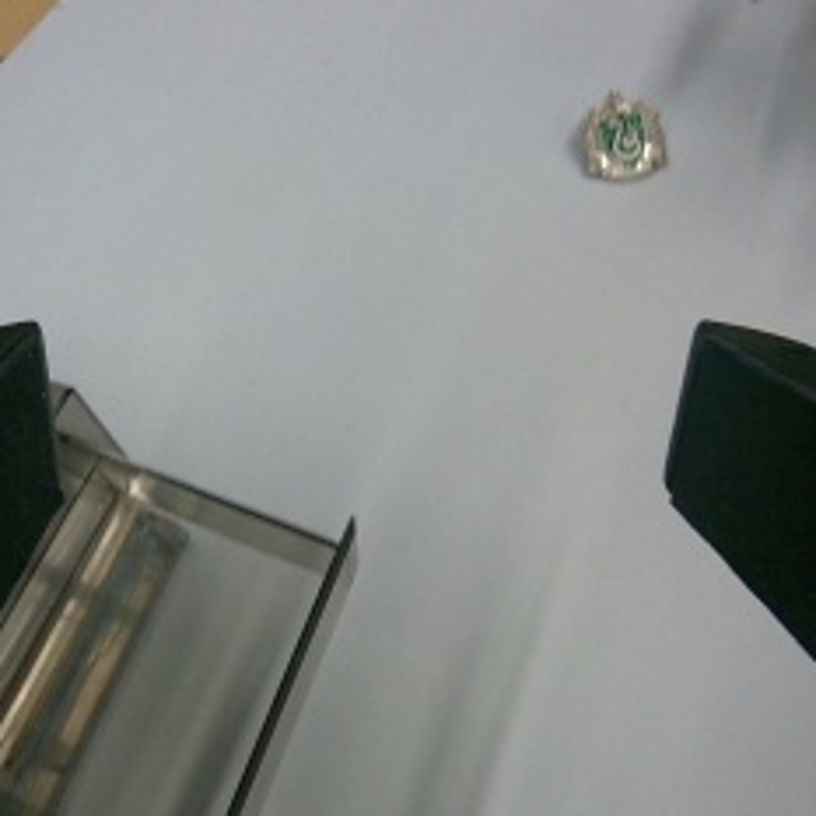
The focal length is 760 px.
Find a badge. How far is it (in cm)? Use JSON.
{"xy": [625, 138], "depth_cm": 31.8}
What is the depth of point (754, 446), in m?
0.083
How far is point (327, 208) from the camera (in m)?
0.338
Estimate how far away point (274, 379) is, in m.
0.298
